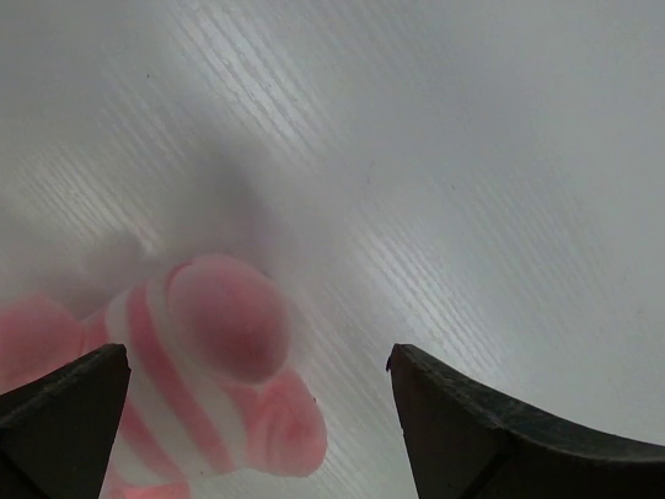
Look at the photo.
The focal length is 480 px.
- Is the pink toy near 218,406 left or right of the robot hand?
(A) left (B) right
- A
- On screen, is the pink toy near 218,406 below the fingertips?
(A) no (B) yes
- B
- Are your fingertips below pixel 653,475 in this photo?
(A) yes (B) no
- B
